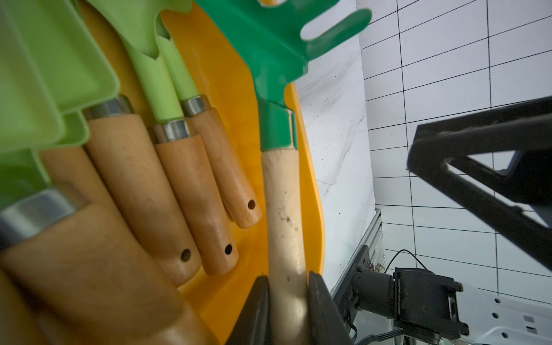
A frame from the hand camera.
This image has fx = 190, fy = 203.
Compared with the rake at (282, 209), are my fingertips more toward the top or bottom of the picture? bottom
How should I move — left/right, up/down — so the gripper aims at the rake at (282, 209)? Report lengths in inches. 0.0 in right, then 1.7 in up
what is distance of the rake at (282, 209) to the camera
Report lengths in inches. 2.9 in
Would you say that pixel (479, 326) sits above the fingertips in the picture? no
